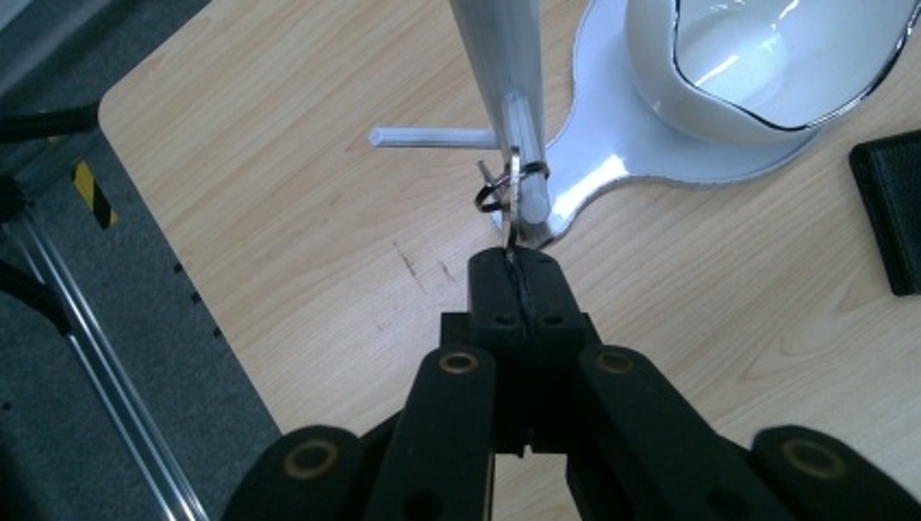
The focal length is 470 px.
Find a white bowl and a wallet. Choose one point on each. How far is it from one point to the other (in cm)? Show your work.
White bowl: at (763, 66), depth ≈ 28.8 cm
Wallet: at (891, 207), depth ≈ 26.9 cm
Offset in the image plane ≈ 10.9 cm
Depth offset = 28.8 - 26.9 = 1.9 cm
Distance = √(offset in the image plane² + depth offset²) = √(10.9² + 1.9²) = 11.1 cm
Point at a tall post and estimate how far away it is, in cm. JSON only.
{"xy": [496, 53], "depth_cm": 11.6}
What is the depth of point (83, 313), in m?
1.090
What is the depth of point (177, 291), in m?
1.050
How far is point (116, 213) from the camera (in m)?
1.099
